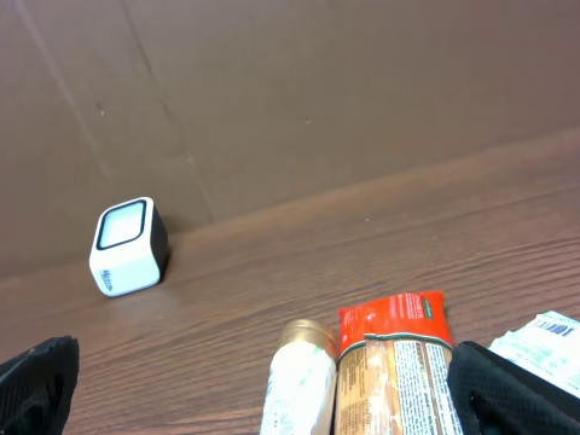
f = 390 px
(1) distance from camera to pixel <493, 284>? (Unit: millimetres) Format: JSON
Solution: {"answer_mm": 358}
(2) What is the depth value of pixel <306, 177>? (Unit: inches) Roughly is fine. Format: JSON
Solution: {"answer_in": 25}
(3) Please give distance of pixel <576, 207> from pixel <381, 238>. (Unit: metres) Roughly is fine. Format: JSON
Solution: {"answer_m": 0.20}
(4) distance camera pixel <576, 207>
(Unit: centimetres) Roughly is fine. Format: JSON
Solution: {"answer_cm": 42}
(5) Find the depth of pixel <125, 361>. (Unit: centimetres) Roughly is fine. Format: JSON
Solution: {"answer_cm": 40}
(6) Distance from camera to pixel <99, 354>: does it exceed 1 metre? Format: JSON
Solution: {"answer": false}
